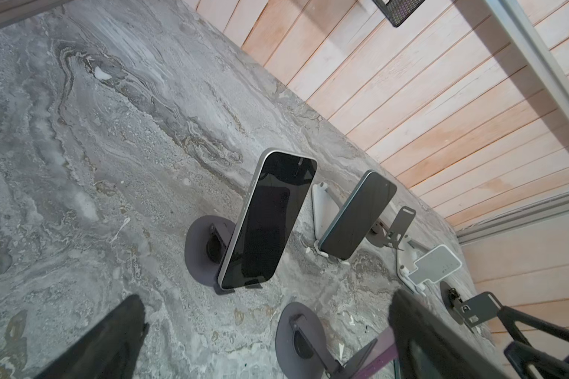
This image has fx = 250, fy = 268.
How far is the purple-grey stand near (304, 356) from the fingertips, broken down into sideways, up-down and forward-back?

Right 50 mm; down 254 mm; forward 116 mm

Is the gripper to the left of the phone near (284, 172) in the image? Yes or no?

Yes

What is the depth gap between the gripper fingertips and the phone near (284, 172), along the approach direction only?

Roughly 146 mm

